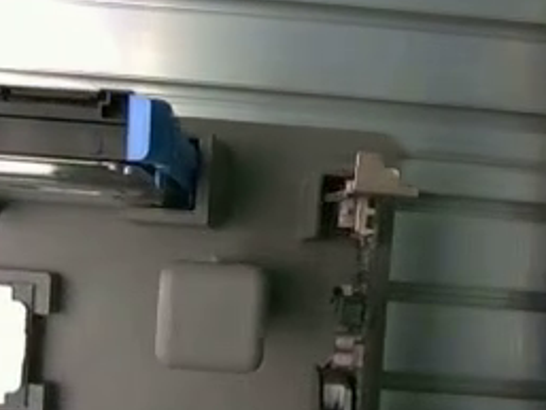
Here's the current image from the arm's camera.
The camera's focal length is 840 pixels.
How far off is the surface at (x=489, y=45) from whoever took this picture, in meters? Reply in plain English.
It's 0.37 metres away.
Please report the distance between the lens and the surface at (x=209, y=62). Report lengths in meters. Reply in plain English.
Around 0.38 metres.
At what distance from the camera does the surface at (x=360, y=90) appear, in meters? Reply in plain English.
Roughly 0.37 metres from the viewpoint.
